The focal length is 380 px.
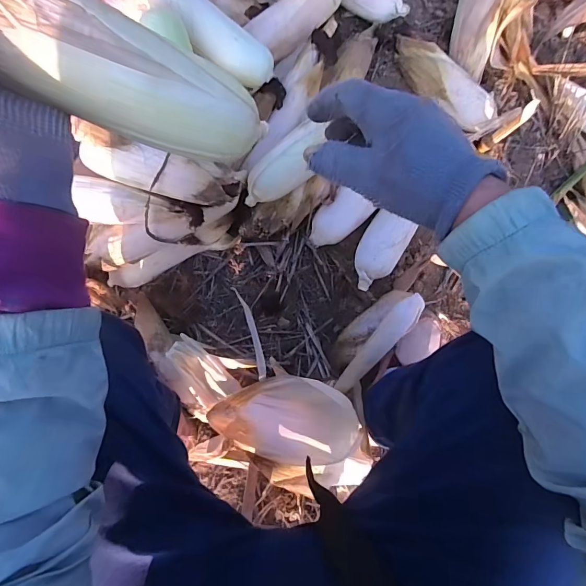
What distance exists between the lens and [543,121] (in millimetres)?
723

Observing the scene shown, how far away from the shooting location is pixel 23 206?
0.590 ft

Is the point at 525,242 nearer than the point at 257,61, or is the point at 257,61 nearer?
the point at 525,242

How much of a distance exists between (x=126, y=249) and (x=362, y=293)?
1.243 ft

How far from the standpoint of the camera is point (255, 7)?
57.3 cm

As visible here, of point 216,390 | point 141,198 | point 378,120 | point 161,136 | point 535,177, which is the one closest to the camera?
point 378,120

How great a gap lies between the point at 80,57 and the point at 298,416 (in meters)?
0.488

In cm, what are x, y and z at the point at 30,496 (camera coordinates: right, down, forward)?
(-12.3, 9.5, 17.5)

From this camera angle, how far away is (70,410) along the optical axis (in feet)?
0.633

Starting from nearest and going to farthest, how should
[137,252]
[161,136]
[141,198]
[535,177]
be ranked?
[161,136] → [141,198] → [137,252] → [535,177]

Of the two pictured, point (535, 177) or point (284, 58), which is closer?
point (284, 58)

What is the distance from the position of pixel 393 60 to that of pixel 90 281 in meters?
0.620

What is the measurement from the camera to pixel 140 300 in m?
0.585

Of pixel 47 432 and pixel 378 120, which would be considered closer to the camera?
pixel 47 432

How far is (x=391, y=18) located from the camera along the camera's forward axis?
25.90 inches

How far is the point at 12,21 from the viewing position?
173 mm

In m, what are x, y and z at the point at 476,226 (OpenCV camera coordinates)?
(0.096, -0.035, 0.197)

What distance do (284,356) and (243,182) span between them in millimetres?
289

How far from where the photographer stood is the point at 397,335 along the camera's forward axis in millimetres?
586

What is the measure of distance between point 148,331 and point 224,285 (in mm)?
142

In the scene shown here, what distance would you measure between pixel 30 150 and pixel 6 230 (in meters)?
0.041

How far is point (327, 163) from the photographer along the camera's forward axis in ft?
0.821

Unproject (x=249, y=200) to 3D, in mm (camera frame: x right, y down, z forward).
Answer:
(-66, -139, 567)
